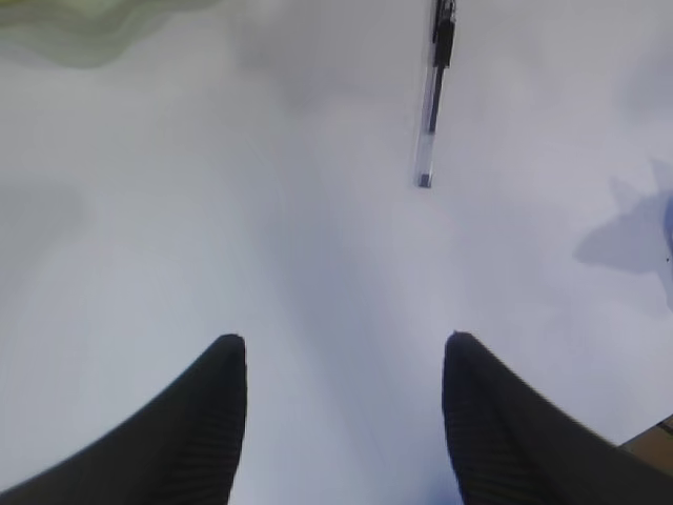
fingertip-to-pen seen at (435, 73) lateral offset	0.06 m right
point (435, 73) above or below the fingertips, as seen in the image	above
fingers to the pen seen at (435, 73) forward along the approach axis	0.26 m
